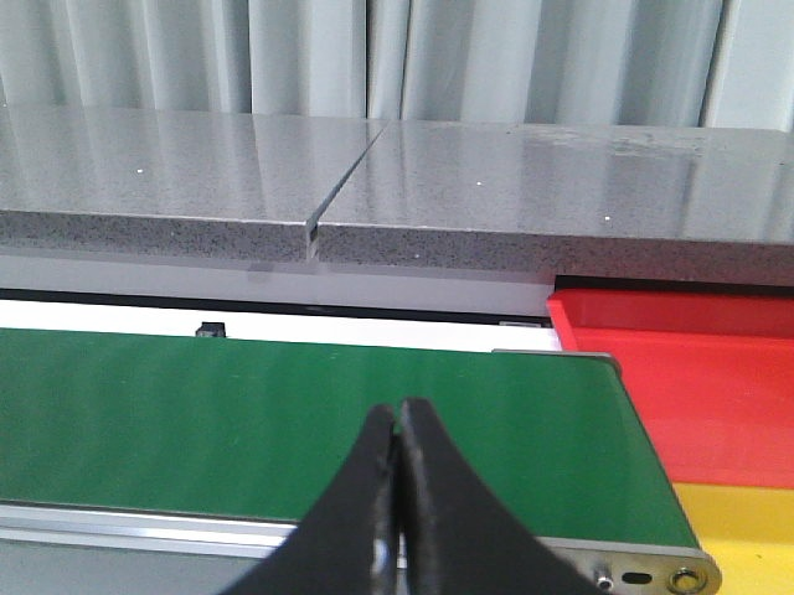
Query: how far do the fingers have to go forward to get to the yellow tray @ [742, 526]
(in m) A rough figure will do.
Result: Approx. 0.17 meters.
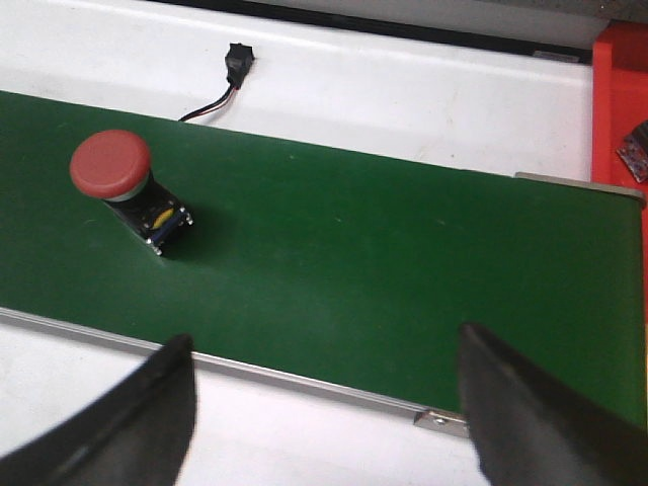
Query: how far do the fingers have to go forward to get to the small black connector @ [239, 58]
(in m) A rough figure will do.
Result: Approx. 0.36 meters.
